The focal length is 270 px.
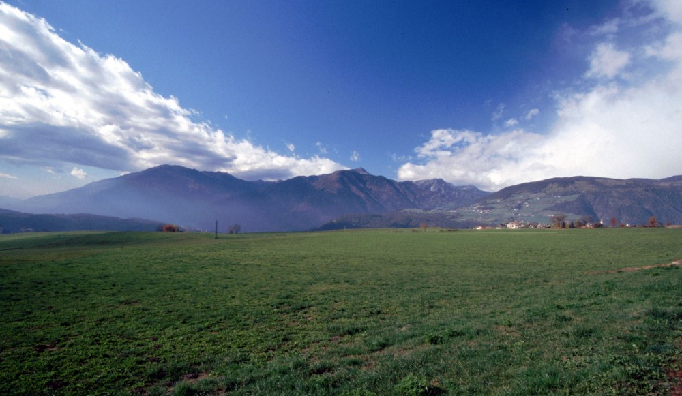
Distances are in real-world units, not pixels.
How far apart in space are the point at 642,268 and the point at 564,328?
23.5m

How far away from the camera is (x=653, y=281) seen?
51.9ft

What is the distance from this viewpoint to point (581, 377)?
226 inches

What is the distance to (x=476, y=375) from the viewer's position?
22.0 feet

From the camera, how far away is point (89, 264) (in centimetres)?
3475

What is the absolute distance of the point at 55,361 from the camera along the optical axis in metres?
9.56

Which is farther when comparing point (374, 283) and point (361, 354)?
point (374, 283)

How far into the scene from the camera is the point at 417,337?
34.6ft

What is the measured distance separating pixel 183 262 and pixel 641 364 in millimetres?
43869

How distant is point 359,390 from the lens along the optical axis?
6.41m

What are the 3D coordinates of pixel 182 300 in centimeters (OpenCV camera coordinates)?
(-1063, 686, 1844)

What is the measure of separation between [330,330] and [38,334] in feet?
41.4

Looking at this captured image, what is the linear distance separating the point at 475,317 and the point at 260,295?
14.0 metres

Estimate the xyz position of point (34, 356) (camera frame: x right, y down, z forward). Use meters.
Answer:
(-11.11, 5.74, 9.97)

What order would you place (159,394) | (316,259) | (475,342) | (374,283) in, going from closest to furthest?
(159,394) < (475,342) < (374,283) < (316,259)

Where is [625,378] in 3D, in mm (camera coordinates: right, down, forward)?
(5431, 3456, 5258)

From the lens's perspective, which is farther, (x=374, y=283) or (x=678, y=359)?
(x=374, y=283)

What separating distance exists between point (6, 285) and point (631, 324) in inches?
1459

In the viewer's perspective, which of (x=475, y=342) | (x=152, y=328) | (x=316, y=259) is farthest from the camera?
(x=316, y=259)

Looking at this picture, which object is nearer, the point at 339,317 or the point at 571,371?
the point at 571,371

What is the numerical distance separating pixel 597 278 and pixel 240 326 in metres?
25.4

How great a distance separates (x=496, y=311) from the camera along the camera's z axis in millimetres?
13523

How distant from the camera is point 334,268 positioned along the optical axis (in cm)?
3281
